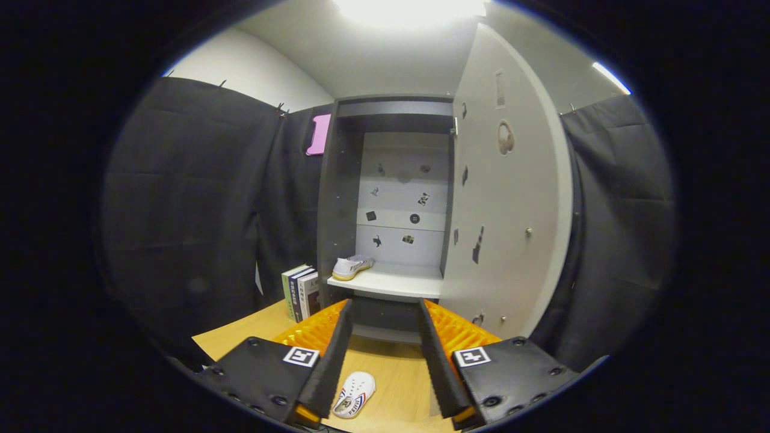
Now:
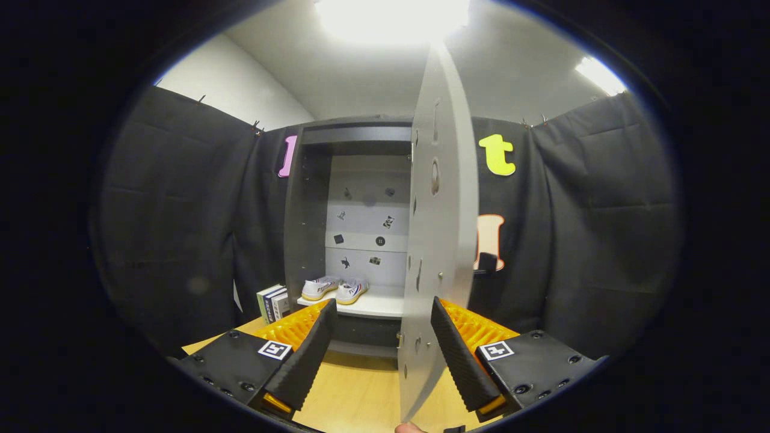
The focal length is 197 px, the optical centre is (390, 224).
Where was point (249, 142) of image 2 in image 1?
[274, 124]
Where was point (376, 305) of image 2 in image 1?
[411, 286]
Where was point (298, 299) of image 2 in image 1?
[328, 279]
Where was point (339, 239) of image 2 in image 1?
[371, 216]
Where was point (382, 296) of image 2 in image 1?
[416, 276]
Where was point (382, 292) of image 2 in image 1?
[417, 272]
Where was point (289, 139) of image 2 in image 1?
[316, 119]
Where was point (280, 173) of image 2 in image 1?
[308, 151]
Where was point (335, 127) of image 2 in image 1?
[371, 101]
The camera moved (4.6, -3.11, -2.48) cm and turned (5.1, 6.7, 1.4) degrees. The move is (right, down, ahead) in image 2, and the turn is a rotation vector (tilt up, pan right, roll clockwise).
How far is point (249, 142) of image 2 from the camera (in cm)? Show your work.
In image 1: (274, 124)
Lens distortion: too large to triangulate
Estimated depth ≈ 92.0 cm
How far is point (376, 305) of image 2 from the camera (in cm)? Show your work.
In image 1: (411, 286)
Lens distortion: too large to triangulate
Estimated depth ≈ 54.3 cm
